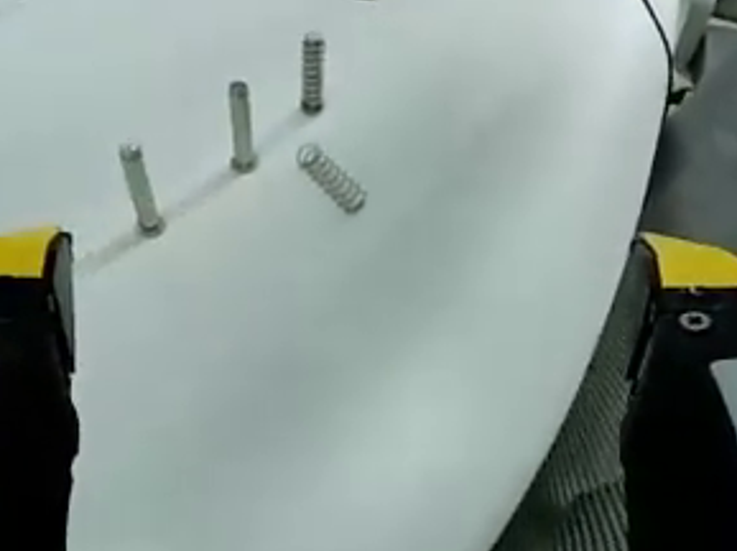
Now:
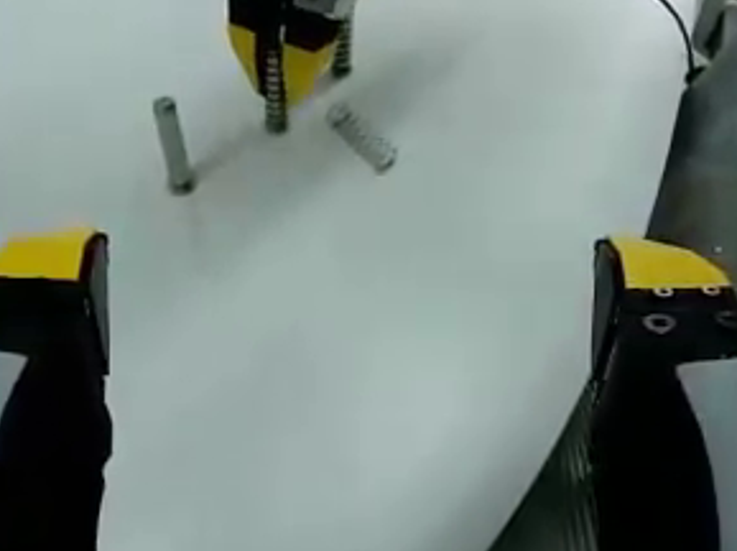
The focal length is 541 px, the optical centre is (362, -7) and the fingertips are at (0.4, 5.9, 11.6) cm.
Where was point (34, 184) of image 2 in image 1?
[5, 222]
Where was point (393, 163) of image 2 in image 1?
[363, 204]
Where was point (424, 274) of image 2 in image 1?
[396, 314]
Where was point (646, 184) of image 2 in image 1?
[627, 211]
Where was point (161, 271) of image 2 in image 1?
[131, 310]
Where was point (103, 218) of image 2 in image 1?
[68, 223]
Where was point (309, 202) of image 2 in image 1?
[280, 243]
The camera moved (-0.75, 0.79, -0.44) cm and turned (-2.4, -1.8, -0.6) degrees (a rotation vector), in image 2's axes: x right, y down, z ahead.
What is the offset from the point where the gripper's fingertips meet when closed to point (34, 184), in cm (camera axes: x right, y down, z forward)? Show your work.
Same point in image 1: (5, 222)
Lens distortion: too large to triangulate
Depth: about 25.7 cm
Right of the camera: about -18.9 cm
Down from the camera: about 11.1 cm
Offset = (right, down, depth) - fingertips = (-18.9, 11.1, 25.7) - (0.4, 5.9, 11.6) = (-19.3, 5.2, 14.1) cm
Between the fingers? no
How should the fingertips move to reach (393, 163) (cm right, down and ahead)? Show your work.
Same point in image 1: (363, 204)
Lens distortion: too large to triangulate
Depth: about 30.1 cm
Right of the camera: about 1.8 cm
Down from the camera: about 9.8 cm
Offset = (right, down, depth) - fingertips = (1.8, 9.8, 30.1) - (0.4, 5.9, 11.6) = (1.4, 3.9, 18.5) cm
Between the fingers? no
